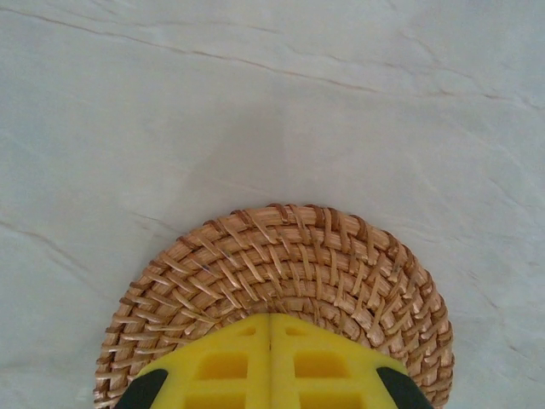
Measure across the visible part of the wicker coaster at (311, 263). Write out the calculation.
Actual size ≈ 9.4 cm
Edges: (120, 307), (445, 305)
Apparent size = sqrt((445 - 120)^2 + (307 - 305)^2) = 325 px
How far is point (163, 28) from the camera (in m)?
0.08
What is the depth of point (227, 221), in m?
0.09
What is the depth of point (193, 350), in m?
0.07
